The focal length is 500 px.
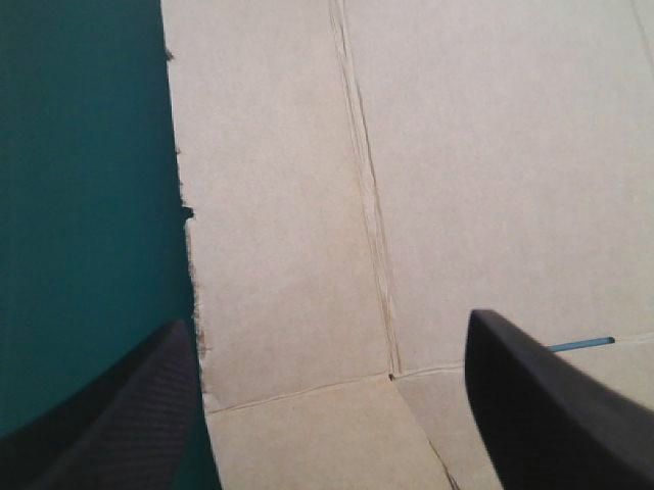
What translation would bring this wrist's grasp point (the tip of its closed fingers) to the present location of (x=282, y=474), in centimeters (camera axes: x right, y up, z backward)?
(-2.0, -8.4, -11.0)

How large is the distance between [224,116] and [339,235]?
9.8 centimetres

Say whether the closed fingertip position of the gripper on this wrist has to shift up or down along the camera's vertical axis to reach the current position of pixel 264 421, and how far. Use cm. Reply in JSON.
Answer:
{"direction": "down", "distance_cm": 6.6}

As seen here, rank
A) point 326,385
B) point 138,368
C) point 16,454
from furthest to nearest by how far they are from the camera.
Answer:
point 326,385, point 138,368, point 16,454

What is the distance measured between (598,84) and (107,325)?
0.309 meters

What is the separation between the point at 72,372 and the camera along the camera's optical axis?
27.6cm

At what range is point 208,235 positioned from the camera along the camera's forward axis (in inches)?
11.22

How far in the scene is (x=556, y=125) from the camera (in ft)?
0.954

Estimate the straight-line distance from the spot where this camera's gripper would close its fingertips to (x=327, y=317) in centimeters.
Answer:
15.7

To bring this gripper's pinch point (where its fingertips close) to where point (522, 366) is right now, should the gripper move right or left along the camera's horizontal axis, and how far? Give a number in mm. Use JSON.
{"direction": "right", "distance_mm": 34}

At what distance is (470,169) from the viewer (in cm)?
28.8

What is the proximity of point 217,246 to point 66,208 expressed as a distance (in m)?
0.090

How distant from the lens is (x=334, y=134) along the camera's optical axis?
0.966 ft

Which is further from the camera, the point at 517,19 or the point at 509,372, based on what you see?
the point at 517,19

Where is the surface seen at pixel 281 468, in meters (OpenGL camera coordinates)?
(-0.019, -0.114, -0.232)

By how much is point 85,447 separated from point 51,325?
24.3 centimetres

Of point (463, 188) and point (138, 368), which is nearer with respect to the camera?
point (138, 368)

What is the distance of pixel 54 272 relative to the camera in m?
0.286

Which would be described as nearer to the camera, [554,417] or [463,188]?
[554,417]

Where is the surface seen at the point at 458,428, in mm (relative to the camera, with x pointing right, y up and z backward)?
(70, -109, -265)

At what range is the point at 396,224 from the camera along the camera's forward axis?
283 millimetres

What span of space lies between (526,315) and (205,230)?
182 millimetres

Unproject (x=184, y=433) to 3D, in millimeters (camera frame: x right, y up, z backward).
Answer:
(-30, -47, -111)

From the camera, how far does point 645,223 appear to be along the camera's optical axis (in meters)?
0.279

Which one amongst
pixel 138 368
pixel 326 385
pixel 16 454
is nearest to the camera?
pixel 16 454

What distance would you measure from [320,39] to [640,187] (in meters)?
0.200

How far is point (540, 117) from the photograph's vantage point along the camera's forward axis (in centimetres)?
29.2
